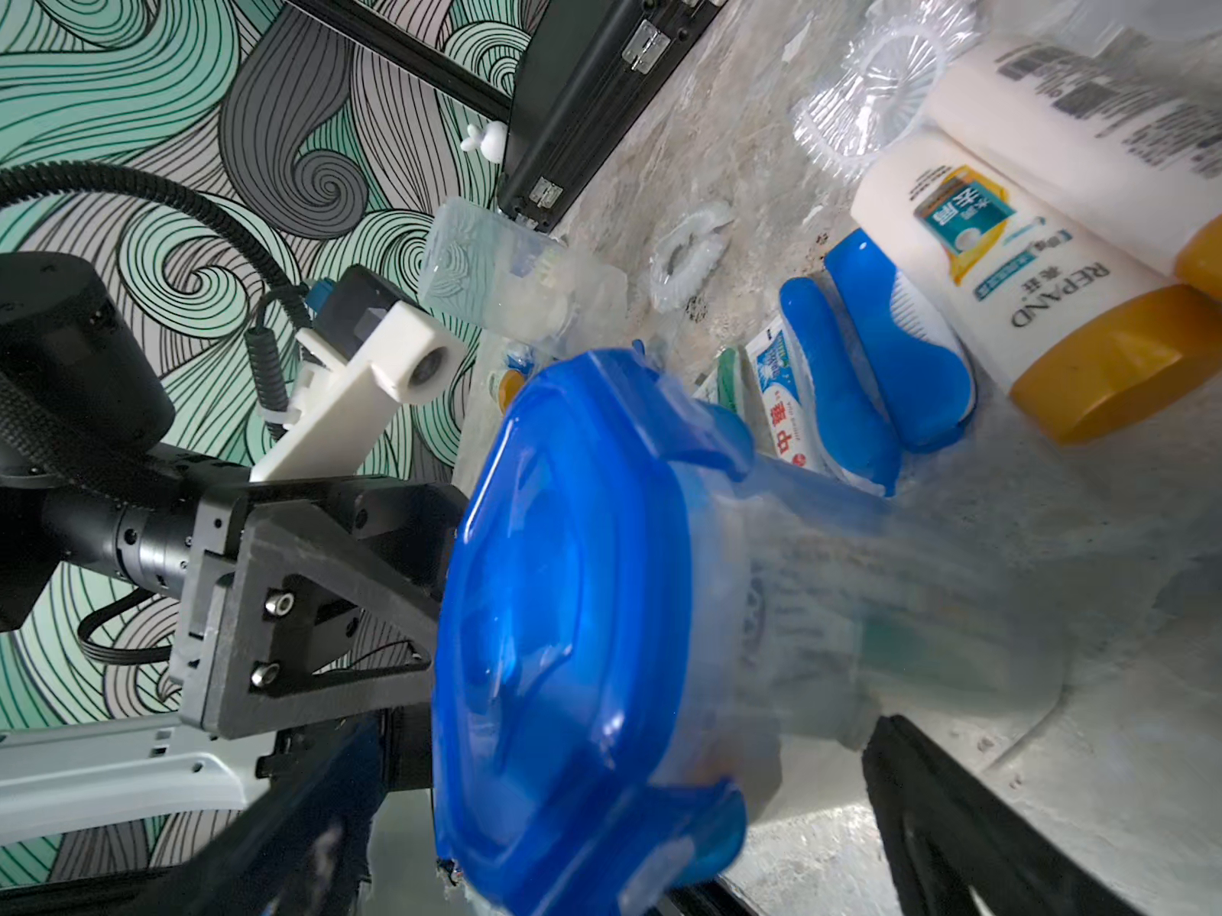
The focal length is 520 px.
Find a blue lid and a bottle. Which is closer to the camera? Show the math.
Blue lid: at (569, 479), depth ≈ 7.8 cm
Bottle: at (1084, 332), depth ≈ 13.7 cm
Depths: 7.8 < 13.7
Closer to the camera: blue lid
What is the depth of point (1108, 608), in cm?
13.6
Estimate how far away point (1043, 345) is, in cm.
14.3
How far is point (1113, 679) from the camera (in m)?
0.133
